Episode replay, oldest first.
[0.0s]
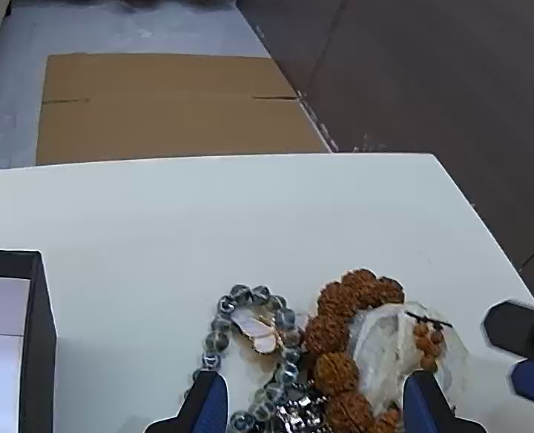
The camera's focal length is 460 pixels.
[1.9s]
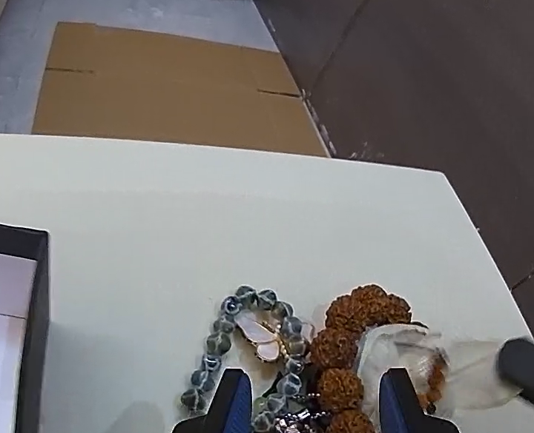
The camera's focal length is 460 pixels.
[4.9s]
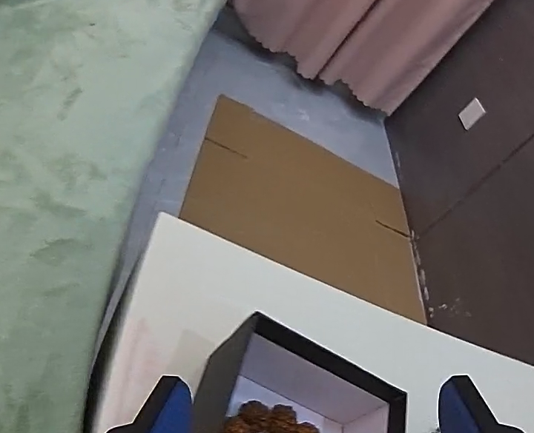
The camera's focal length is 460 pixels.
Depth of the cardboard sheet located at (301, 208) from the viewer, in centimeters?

114.9 centimeters

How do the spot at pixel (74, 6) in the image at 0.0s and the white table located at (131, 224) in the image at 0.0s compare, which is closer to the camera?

the white table located at (131, 224) in the image at 0.0s

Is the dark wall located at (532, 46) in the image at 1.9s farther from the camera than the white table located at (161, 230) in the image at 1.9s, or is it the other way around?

the dark wall

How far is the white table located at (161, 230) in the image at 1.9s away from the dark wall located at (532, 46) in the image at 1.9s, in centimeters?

66.5 centimeters

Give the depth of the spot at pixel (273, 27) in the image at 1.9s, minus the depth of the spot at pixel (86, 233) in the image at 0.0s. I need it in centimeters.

117.0 centimeters

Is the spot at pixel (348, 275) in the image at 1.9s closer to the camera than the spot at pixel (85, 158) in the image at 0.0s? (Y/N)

Y

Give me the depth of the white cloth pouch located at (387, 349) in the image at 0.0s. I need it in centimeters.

17.8 centimeters

